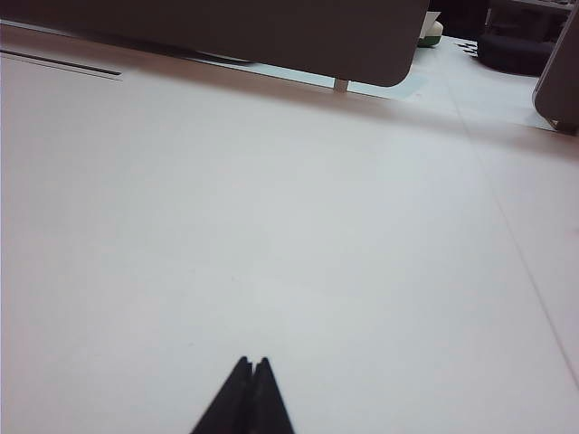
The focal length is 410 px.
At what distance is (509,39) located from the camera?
1.053 m

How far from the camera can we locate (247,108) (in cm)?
58.0

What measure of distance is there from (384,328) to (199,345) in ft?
0.409

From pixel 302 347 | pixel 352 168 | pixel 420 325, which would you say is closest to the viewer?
pixel 302 347

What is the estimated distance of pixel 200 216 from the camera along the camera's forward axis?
1.179 ft

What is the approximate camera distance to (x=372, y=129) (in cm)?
58.3

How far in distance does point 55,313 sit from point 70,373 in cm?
4.8

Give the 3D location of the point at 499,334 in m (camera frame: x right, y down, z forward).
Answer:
(0.147, 0.085, 0.296)

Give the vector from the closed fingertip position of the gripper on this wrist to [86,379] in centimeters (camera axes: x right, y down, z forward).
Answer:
(-10.4, 5.2, 12.9)

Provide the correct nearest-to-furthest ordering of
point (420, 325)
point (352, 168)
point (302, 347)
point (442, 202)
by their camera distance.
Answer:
1. point (302, 347)
2. point (420, 325)
3. point (442, 202)
4. point (352, 168)

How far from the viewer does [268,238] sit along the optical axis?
348 millimetres

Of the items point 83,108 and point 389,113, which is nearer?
point 83,108

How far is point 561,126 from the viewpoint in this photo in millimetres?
693

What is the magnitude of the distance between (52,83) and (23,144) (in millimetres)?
178

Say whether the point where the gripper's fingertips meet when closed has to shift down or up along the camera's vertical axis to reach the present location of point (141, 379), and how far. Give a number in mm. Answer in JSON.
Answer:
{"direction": "down", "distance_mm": 54}

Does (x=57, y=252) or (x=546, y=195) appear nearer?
(x=57, y=252)

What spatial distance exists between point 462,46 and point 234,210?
1111mm

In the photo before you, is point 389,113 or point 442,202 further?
point 389,113

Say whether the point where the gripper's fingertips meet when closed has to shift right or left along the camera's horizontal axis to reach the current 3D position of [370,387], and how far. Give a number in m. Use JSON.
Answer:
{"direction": "right", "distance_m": 0.054}

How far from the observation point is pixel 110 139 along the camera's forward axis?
1.475 feet

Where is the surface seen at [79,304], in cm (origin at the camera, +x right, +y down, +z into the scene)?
(-13.8, 5.7, 26.5)

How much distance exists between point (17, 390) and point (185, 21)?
2.013 ft

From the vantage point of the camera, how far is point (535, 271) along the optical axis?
14.30 inches

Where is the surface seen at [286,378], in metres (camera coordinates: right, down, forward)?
(-0.005, 0.096, 0.242)

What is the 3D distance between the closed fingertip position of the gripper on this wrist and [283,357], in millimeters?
166

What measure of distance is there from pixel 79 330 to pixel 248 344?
102 millimetres

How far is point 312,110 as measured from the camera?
24.05 inches
